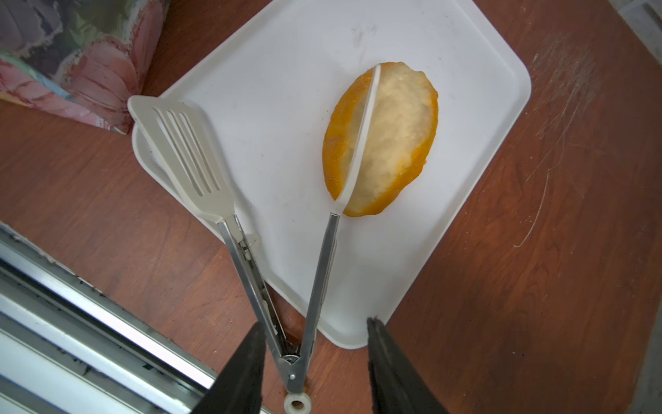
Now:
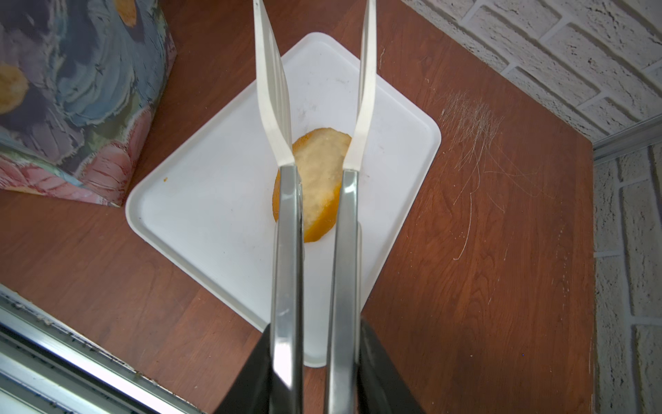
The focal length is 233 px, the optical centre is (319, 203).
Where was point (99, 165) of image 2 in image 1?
[92, 71]
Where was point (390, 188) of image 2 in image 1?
[454, 151]
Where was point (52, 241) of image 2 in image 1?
[45, 167]
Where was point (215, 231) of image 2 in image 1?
[242, 179]
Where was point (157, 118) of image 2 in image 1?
[171, 18]
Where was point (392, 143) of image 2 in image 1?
[466, 91]
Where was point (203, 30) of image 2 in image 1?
out of view
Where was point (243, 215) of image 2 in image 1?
[277, 163]
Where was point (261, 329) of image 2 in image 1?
[288, 301]
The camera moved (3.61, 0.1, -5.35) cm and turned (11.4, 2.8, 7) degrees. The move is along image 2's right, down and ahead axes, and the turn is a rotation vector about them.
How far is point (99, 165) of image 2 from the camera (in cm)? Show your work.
Same point in image 1: (92, 71)
Lens distortion: small, but non-square pixels can throw off triangulation
Estimated depth: about 19.8 cm
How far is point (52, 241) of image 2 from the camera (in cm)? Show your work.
Same point in image 1: (45, 167)
Lens distortion: small
Without the rotation = (45, 167) rotated by (-11.4, -2.8, -7) degrees = (16, 249)
Disparity in x = 16 - 52 = -36 px
Pixels from centre = 16 - 319 = -303 px
Depth = (focal length * move right - pixels from centre * move ahead) / disparity = (233 * 3.61 - (-303) * (-5.35)) / (-36) = (841.13 - 1621.05) / (-36) = -779.92 / (-36) = 21.7 cm
